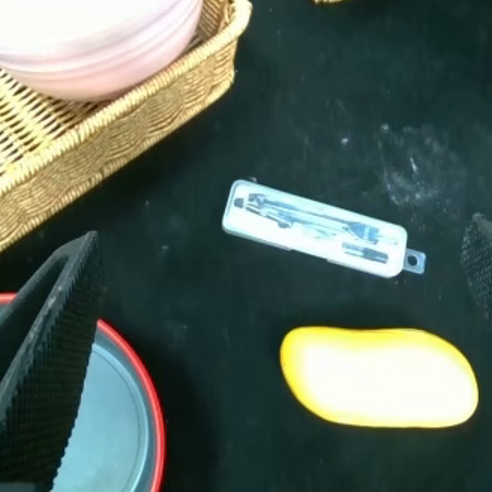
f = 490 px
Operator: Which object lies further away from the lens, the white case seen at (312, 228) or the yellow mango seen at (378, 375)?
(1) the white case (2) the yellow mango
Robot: 1
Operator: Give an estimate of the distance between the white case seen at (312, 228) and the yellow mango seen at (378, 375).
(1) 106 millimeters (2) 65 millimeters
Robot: 1
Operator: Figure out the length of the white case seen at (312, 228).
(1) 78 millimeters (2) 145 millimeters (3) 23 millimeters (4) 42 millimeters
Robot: 2
